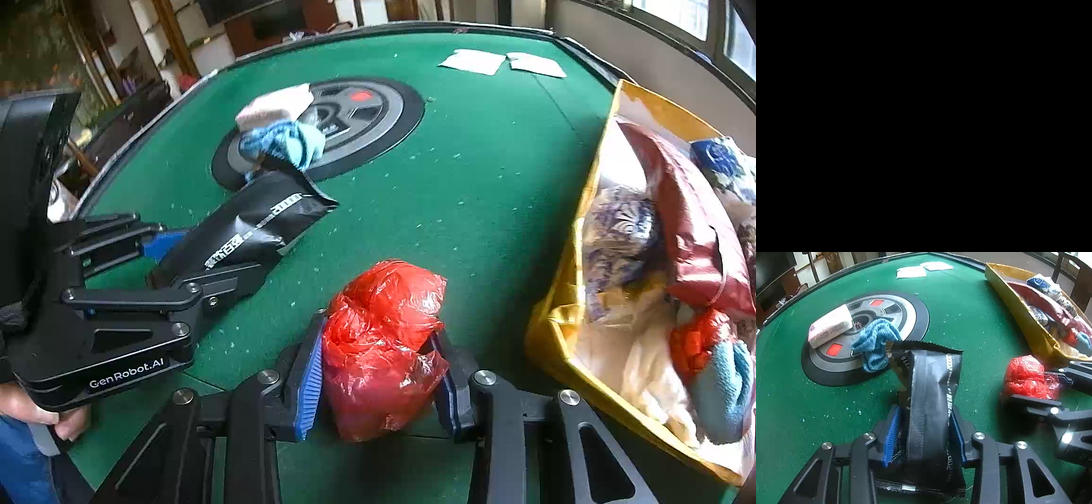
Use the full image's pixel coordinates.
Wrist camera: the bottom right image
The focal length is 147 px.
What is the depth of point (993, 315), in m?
0.215
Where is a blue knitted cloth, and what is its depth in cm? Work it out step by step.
Location: (876, 344)
Endpoints: (861, 366), (891, 321)
Apparent size = √((891 - 861)² + (366 - 321)²) = 54 px
Actual size ≈ 5.8 cm
Depth = focal length · actual size / apparent size = 147 · 5.8 / 54 = 15.8 cm
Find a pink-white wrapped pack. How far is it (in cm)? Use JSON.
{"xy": [830, 328], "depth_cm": 18.0}
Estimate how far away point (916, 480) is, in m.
0.074
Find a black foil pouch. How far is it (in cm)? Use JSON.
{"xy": [935, 399], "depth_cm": 10.0}
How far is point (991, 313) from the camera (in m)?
0.221
